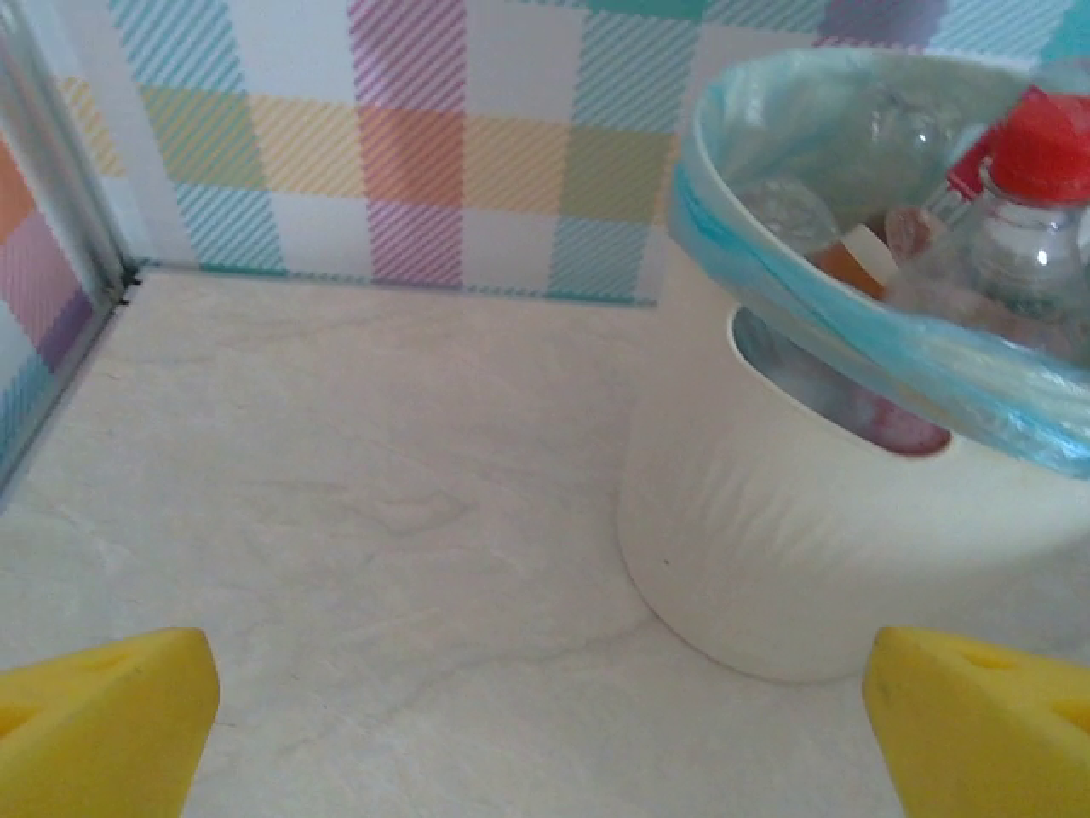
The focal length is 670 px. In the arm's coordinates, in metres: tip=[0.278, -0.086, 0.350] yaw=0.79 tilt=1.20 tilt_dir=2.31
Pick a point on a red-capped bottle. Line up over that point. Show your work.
Red-capped bottle: pixel (1031, 205)
Spot straight below the gripper: below the picture
Offset right in the picture ~ 0.148 m
Offset up in the picture ~ 0.139 m
Picture right, in the arm's axes = (cos(yaw), sin(yaw)) = (cos(0.79), sin(0.79)) = (0.704, 0.710)
Picture up, in the arm's axes = (-sin(yaw), cos(yaw)) = (-0.710, 0.704)
Move = offset right * picture right + offset up * picture up = 0.148 * (0.704, 0.710) + 0.139 * (-0.710, 0.704) = (0.006, 0.203) m
Goal = tip + move = (0.278, -0.086) + (0.006, 0.203) = (0.284, 0.117) m
Distance to move = sqrt(0.006**2 + 0.203**2) = 0.203 m
Lined up to begin with (within 0.02 m)? 0.203 >= 0.02, so no
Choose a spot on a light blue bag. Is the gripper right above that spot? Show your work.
Light blue bag: pixel (801, 299)
Spot straight below the gripper: below the picture
Offset right in the picture ~ 0.090 m
Offset up in the picture ~ 0.135 m
Picture right, in the arm's axes = (cos(yaw), sin(yaw)) = (cos(0.79), sin(0.79)) = (0.704, 0.710)
Picture up, in the arm's axes = (-sin(yaw), cos(yaw)) = (-0.710, 0.704)
Move = offset right * picture right + offset up * picture up = 0.090 * (0.704, 0.710) + 0.135 * (-0.710, 0.704) = (-0.032, 0.159) m
Goal = tip + move = (0.278, -0.086) + (-0.032, 0.159) = (0.246, 0.073) m
Distance to move = sqrt((-0.032)**2 + 0.159**2) = 0.162 m
Lined up (within 0.02 m)? 0.162 >= 0.02, so no
